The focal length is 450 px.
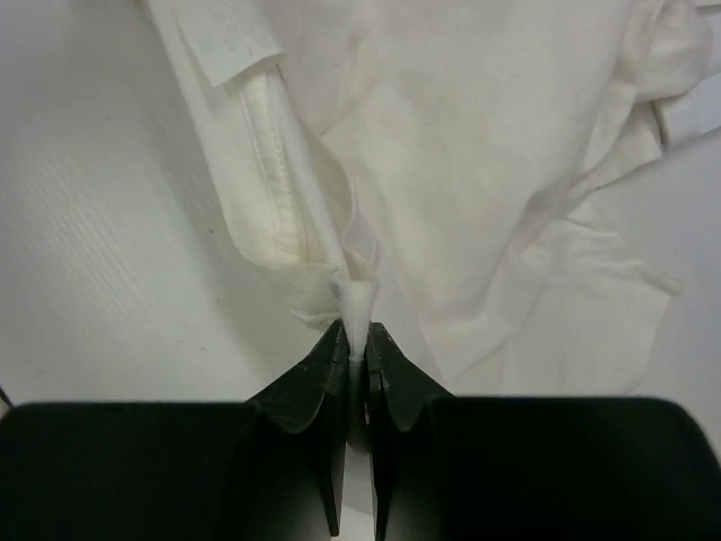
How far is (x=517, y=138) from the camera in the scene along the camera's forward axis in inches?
7.90

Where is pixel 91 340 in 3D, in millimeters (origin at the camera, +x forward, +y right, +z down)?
(214, -129, 35)

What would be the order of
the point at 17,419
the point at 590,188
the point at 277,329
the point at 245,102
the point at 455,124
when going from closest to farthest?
the point at 17,419 < the point at 245,102 < the point at 455,124 < the point at 277,329 < the point at 590,188

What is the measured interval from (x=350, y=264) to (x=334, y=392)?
2.39 inches

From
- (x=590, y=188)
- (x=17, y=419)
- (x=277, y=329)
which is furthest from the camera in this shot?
(x=590, y=188)

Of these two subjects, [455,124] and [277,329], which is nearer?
[455,124]

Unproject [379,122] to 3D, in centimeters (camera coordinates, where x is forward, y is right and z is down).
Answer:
(21.8, 1.1, -7.2)

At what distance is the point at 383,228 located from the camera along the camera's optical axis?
212mm

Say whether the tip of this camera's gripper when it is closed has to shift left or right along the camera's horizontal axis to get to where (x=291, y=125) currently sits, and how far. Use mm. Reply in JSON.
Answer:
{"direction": "left", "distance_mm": 21}

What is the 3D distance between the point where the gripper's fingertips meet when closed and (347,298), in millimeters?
24

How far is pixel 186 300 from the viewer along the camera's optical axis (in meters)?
0.221

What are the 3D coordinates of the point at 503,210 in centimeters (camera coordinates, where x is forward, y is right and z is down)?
(20.2, 6.7, -2.7)

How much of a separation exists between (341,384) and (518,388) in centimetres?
18.4

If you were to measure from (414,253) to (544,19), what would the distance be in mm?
123

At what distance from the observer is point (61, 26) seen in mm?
210

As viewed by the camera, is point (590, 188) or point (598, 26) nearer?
point (598, 26)

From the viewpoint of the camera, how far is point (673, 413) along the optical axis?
0.033 meters

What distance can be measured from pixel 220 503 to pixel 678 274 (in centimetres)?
31.7

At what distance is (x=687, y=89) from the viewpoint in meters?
0.246

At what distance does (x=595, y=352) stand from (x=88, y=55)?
31.5 cm

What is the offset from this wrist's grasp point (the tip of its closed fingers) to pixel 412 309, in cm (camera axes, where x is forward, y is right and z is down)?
(5.7, 2.6, -0.2)

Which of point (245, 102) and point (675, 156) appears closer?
point (245, 102)

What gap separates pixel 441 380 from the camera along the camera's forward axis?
0.708 feet

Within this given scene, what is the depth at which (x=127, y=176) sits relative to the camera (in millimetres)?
216

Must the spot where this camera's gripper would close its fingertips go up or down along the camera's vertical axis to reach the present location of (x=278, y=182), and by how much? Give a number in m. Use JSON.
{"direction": "up", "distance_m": 0.048}

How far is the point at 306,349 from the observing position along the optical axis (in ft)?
0.762

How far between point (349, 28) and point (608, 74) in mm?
128
